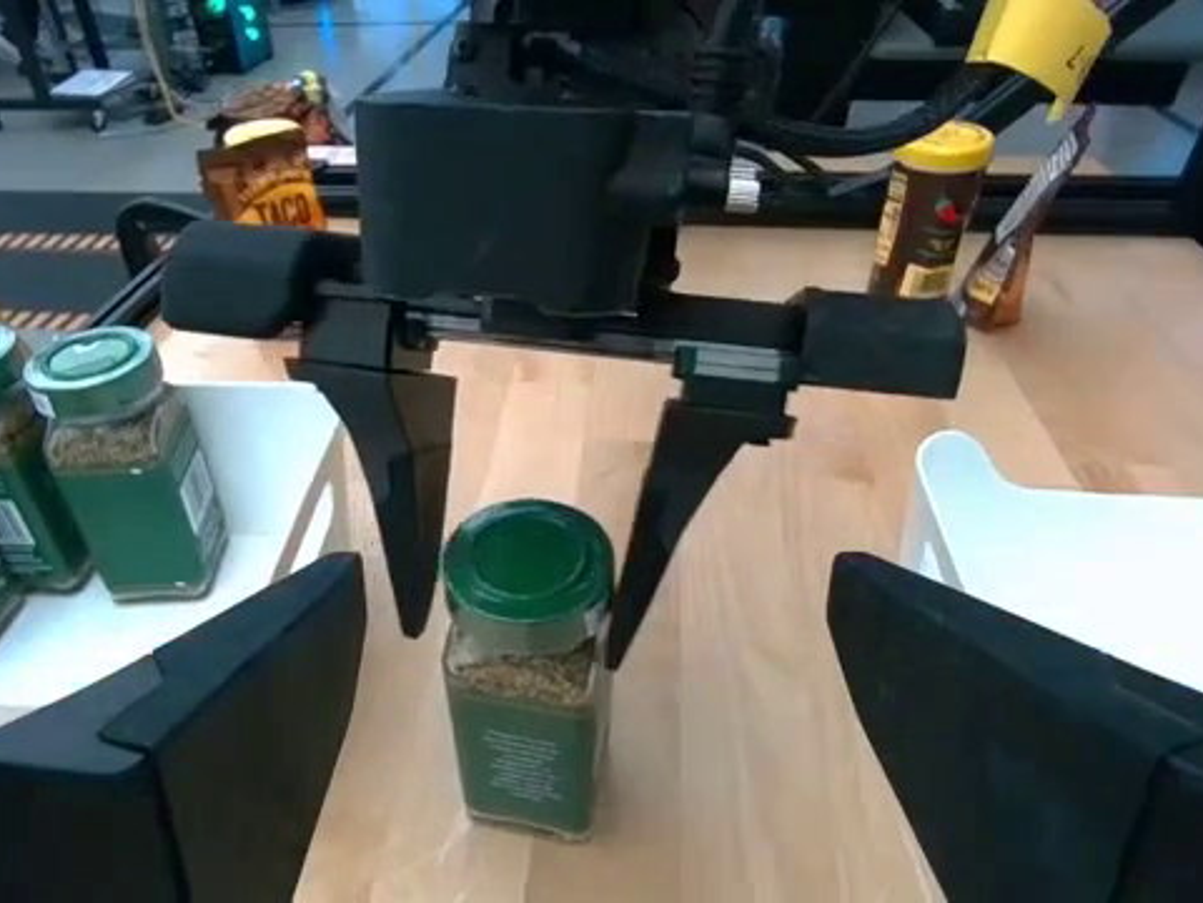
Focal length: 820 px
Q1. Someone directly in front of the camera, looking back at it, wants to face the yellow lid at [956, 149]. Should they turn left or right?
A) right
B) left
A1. B

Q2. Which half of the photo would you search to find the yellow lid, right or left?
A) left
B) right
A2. B

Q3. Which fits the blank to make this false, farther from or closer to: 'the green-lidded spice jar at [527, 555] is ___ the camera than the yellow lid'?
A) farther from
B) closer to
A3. A

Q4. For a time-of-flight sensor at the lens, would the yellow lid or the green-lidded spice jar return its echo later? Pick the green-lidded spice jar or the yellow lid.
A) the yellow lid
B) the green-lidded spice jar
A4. A

